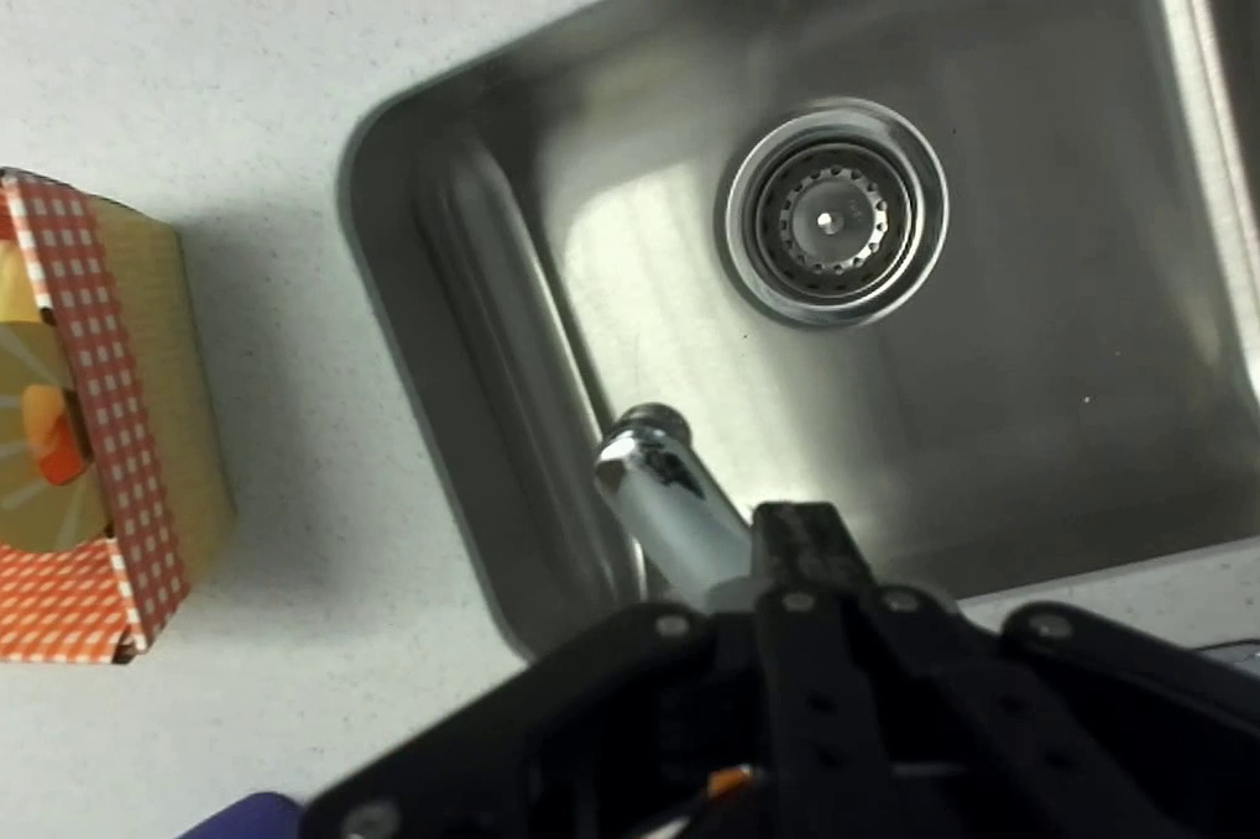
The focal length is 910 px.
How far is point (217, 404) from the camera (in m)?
0.425
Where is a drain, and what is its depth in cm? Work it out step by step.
Location: (837, 181)
Endpoints: (737, 278), (934, 156)
Apparent span = sqrt((934 - 737)**2 + (278 - 156)**2) = 232 px
Actual span ~ 11.9 cm
Distance from the camera = focal length * actual span / apparent span = 910 * 11.9 / 232 = 46.7 cm
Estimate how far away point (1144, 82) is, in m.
0.427
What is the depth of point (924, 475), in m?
0.514
